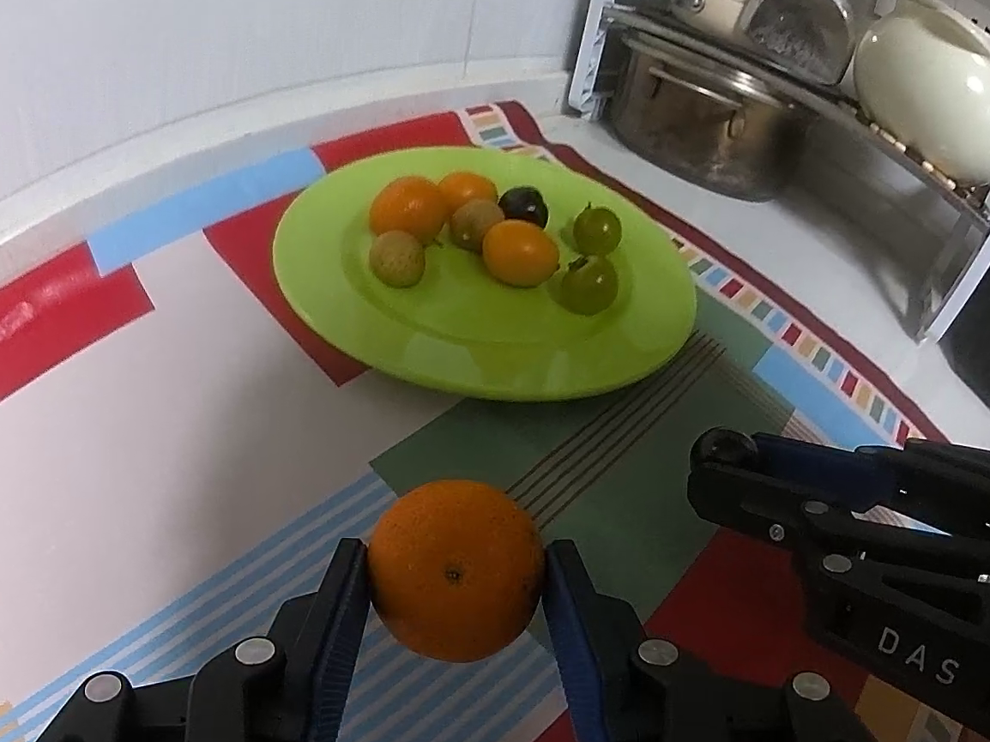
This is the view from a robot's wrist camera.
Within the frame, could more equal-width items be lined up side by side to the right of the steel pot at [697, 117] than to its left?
No

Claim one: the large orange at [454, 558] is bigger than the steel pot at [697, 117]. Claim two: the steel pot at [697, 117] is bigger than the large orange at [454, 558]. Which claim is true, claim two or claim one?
Claim two

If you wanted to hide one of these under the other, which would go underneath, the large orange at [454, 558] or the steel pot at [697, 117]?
The large orange

